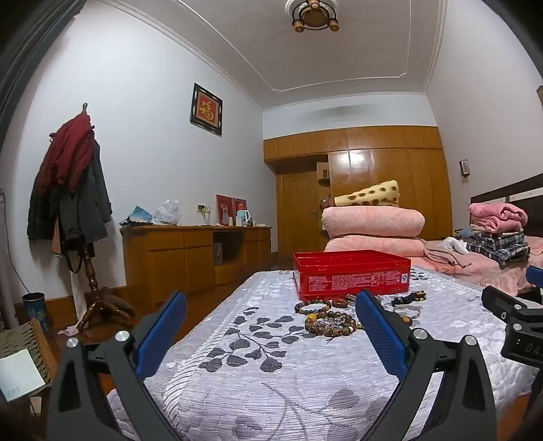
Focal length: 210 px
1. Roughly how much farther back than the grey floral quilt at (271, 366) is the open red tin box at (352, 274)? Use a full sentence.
Along the depth axis, the open red tin box at (352, 274) lies beyond the grey floral quilt at (271, 366) by 0.20 m.
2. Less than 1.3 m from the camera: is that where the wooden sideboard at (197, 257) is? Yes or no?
No.
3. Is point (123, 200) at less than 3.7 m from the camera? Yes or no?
Yes.
